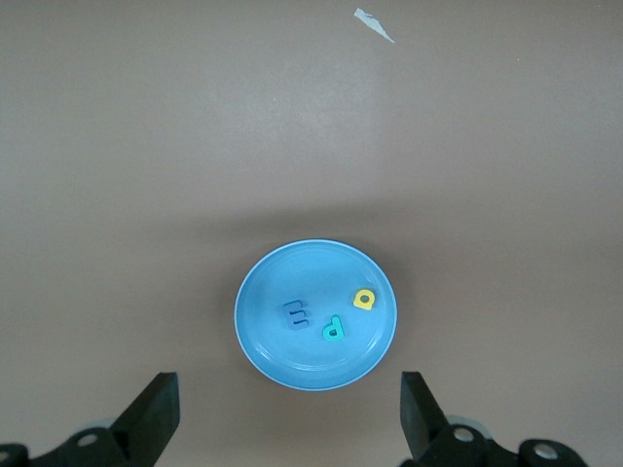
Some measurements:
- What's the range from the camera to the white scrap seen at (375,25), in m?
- About 0.418 m.
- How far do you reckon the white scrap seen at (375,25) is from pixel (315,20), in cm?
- About 6.6 cm.
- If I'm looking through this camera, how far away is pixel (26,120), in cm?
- About 42.6 cm.
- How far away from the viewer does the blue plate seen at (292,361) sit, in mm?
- About 490 mm.
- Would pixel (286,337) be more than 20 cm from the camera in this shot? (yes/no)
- Yes.
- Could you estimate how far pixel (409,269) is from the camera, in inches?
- About 18.8 in.
